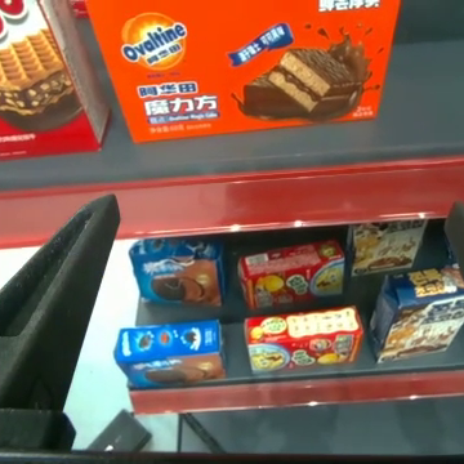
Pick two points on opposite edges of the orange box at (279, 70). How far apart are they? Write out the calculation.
Real size ~ 16.5 cm
Endpoints: (108, 70), (386, 70)
Apparent size = 386 - 108 = 278 px
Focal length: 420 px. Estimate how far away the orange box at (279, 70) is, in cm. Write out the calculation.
Depth = focal length * real size / apparent size = 420 * 16.5 / 278 = 24.9 cm
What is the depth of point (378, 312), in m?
0.525
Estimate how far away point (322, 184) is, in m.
0.264
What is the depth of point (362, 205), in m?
0.272
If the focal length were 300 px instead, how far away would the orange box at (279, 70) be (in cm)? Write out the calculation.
Depth = focal length * real size / apparent size = 300 * 16.5 / 278 = 17.8 cm
